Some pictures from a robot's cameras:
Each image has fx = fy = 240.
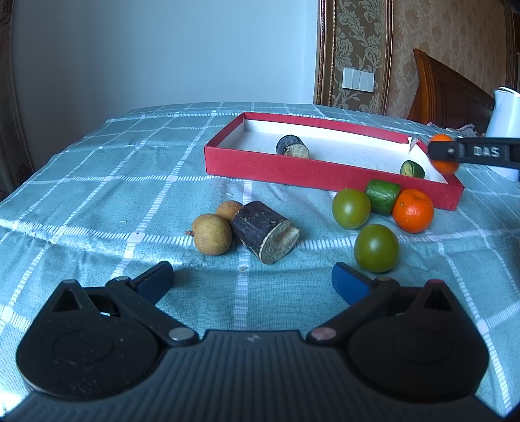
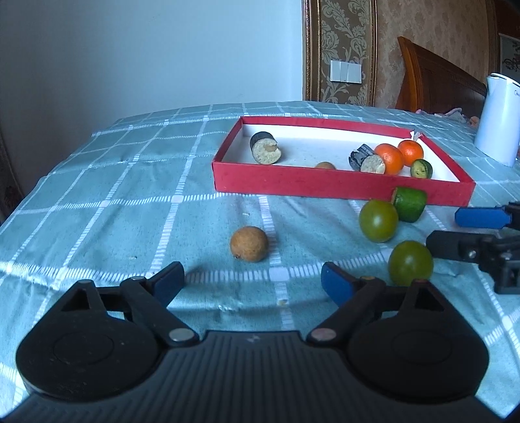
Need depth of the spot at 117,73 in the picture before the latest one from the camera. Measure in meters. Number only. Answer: 0.688
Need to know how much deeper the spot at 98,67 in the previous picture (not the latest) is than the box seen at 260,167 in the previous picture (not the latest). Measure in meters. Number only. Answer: 0.397
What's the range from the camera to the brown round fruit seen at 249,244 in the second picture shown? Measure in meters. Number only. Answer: 0.164
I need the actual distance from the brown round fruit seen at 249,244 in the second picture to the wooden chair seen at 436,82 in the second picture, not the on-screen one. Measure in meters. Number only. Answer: 1.587
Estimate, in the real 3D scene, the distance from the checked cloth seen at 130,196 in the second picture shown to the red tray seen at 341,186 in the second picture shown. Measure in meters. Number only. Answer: 0.230
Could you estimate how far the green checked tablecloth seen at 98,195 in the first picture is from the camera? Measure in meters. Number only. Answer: 0.237
